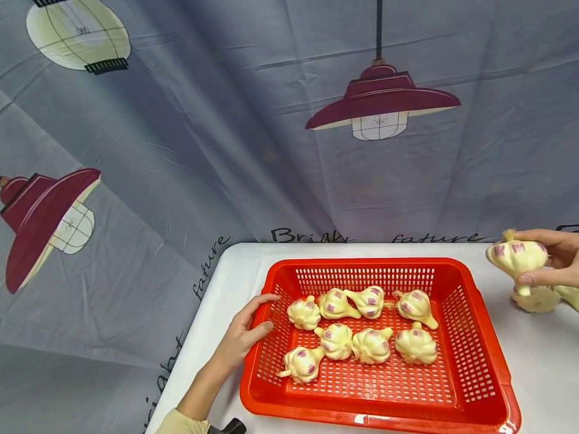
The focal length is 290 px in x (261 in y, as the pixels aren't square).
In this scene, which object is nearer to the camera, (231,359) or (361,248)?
(231,359)

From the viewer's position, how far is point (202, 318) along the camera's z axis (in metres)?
0.624

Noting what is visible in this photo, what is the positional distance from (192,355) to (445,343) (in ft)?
1.518

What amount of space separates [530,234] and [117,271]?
1.884 feet

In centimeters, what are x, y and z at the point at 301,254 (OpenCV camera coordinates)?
(2.9, 9.6, 66.4)

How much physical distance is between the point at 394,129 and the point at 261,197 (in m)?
0.291

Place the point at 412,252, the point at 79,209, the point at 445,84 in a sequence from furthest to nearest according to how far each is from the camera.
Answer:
the point at 412,252
the point at 79,209
the point at 445,84

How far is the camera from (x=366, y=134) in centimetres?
41.8

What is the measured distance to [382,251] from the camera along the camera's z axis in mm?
621

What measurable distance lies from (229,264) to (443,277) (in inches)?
19.04

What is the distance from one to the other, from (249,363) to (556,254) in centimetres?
45.3

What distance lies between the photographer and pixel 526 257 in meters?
0.338

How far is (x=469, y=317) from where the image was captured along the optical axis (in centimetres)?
42.7

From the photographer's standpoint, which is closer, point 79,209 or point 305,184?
point 79,209

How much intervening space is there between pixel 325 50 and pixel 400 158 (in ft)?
0.686

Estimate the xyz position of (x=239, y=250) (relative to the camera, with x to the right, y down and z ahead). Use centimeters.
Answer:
(-12.8, 9.5, 74.4)

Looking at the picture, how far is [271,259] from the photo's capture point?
27.49 inches

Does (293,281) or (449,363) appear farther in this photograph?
(293,281)

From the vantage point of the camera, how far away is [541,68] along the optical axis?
0.329m

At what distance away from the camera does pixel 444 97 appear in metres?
0.364

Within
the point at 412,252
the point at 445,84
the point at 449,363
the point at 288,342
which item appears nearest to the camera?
the point at 445,84

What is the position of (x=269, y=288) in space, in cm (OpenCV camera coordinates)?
(-3.6, 14.4, 51.9)

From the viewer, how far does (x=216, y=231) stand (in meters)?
0.724
